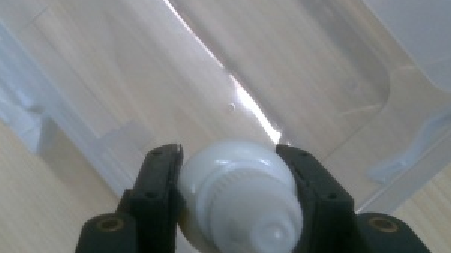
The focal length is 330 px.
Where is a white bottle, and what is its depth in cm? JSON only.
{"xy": [238, 210], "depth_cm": 6.9}
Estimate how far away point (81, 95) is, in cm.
23.2
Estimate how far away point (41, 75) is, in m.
0.14
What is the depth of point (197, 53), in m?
0.23
